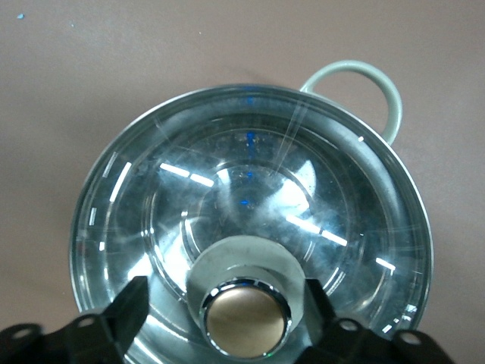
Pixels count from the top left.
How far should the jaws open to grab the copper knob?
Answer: About 1.4 inches
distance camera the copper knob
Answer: About 5.3 inches
